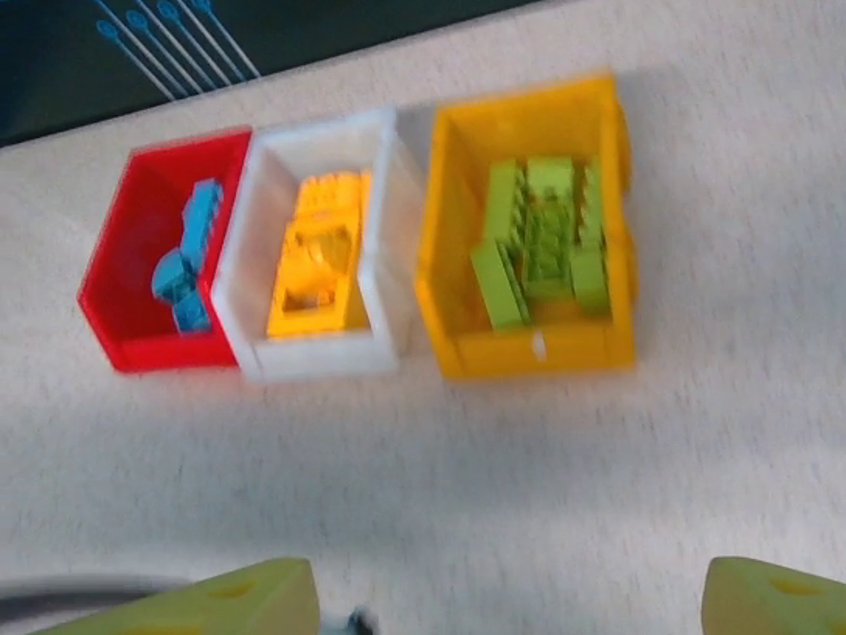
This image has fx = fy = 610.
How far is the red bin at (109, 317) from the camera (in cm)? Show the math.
Real span ~ 18.1 cm
Edges: (156, 370), (168, 144)
Span in the image = sqrt((168 - 156)**2 + (370 - 144)**2) = 226 px
Distance from the camera = focal length * real span / span in the image = 610 * 18.1 / 226 = 48.9 cm
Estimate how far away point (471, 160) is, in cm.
43.0
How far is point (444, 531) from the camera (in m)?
0.374
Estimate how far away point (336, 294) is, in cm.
44.0
